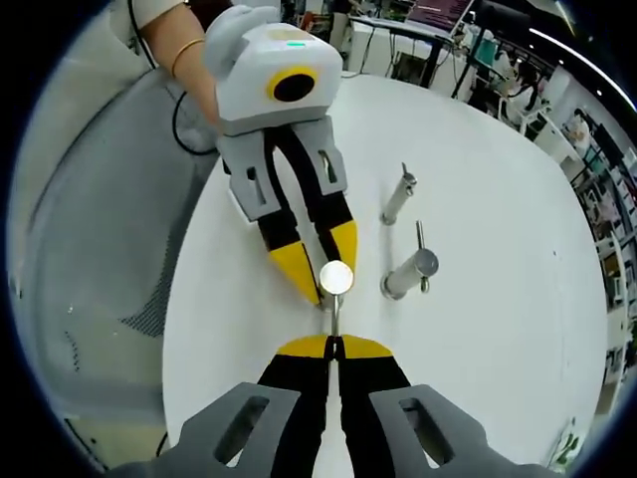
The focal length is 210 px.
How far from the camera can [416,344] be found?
0.16 m

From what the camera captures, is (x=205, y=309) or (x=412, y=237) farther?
(x=412, y=237)

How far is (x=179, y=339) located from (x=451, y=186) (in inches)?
14.35

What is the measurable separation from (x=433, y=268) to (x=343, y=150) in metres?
0.20

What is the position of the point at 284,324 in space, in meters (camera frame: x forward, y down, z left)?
(0.163, 0.067, 0.037)

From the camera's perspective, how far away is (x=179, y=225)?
0.26m

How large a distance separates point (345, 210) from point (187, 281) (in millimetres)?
161

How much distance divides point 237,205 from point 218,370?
0.17 metres

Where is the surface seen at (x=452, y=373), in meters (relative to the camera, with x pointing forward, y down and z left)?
(0.148, 0.125, -0.118)

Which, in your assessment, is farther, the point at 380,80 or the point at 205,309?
the point at 380,80

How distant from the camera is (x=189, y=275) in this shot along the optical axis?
0.17 metres

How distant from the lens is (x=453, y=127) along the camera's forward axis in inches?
13.07

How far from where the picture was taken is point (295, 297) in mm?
173

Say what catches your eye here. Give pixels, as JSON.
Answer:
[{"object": "thin cotter", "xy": [335, 317]}]

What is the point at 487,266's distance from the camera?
0.659 feet

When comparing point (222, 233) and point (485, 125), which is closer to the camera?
point (222, 233)

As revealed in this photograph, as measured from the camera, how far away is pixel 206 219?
198 mm

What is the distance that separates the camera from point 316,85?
0.09 meters
